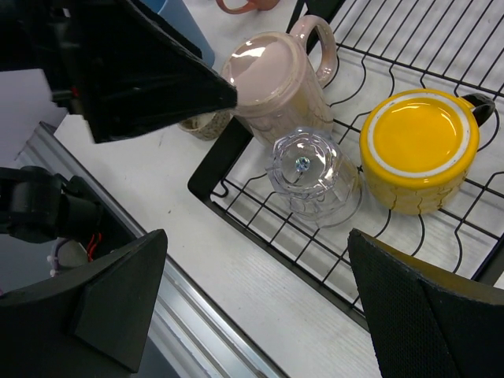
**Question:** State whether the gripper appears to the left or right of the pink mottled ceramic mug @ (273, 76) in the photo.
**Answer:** Left.

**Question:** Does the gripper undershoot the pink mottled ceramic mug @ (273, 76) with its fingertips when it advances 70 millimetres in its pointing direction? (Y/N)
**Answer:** Y.

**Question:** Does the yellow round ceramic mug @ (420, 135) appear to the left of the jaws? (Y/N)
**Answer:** N.

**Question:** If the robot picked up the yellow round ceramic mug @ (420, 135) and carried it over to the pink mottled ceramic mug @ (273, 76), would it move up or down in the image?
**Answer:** Up.

